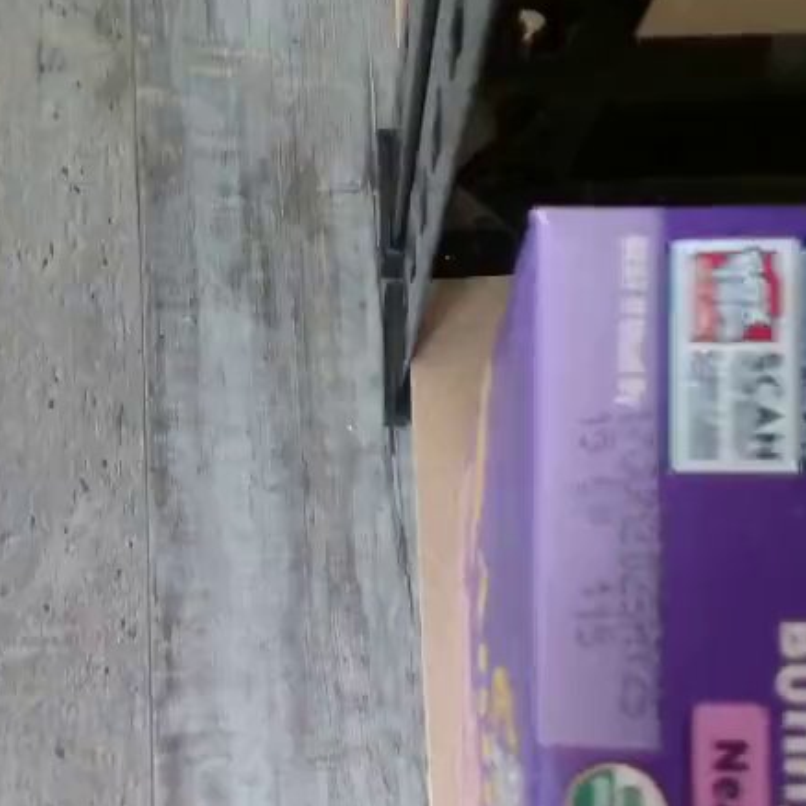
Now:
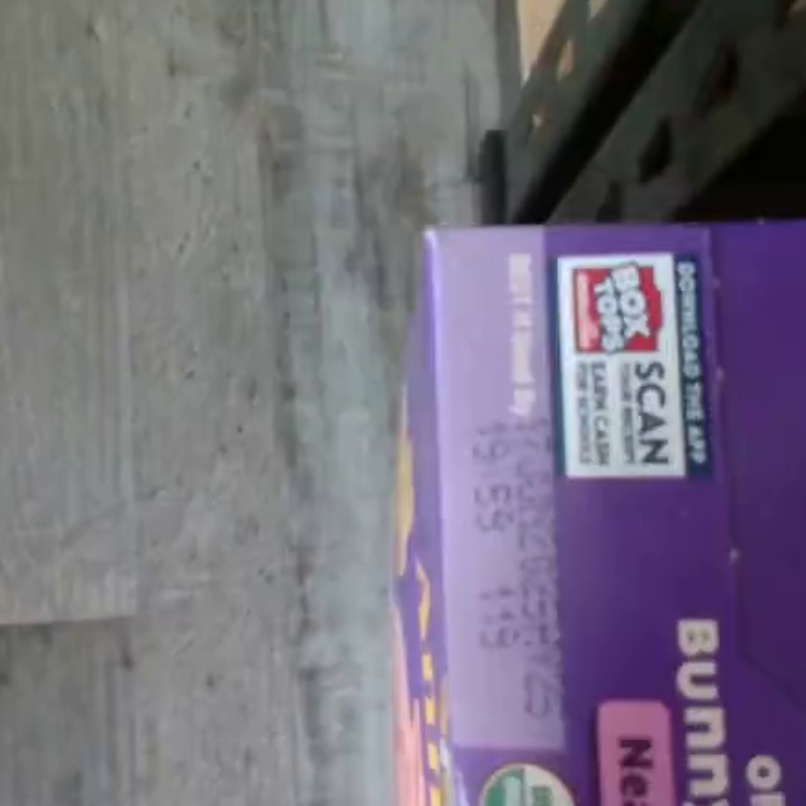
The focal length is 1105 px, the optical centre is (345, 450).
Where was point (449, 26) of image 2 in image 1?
[350, 14]
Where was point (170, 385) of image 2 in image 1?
[27, 414]
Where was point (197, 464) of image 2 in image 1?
[55, 503]
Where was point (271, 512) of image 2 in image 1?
[136, 557]
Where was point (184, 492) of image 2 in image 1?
[39, 534]
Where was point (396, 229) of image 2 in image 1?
[285, 239]
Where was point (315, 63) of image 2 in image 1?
[199, 57]
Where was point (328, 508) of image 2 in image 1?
[201, 553]
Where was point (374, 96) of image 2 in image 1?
[264, 93]
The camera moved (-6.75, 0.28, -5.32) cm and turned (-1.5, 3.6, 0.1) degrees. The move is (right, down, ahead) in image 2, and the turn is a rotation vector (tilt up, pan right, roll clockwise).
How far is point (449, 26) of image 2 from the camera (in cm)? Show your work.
Match in image 1: (350, 14)
Lens distortion: small
Without the rotation = (350, 14) rotated by (1.5, -3.6, -0.1) degrees = (279, -21)
Parallax in x = 279 - 449 = -170 px
Pixels from centre = 279 - 345 = -66 px
Depth = (focal length * move right - pixels from centre * move ahead) / parallax = (1105 * (-6.75) - (-66) * (-5.32)) / (-170) = (-7458.75 - 351.12) / (-170) = -7809.87 / (-170) = 45.9 cm
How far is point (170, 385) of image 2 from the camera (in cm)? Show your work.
Match in image 1: (27, 414)
Lens distortion: small
Without the rotation = (27, 414) rotated by (1.5, -3.6, -0.1) degrees = (-50, 385)
Parallax in x = -50 - 170 = -220 px
Pixels from centre = -50 - 345 = -395 px
Depth = (focal length * move right - pixels from centre * move ahead) / parallax = (1105 * (-6.75) - (-395) * (-5.32)) / (-220) = (-7458.75 - 2101.4) / (-220) = -9560.15 / (-220) = 43.5 cm
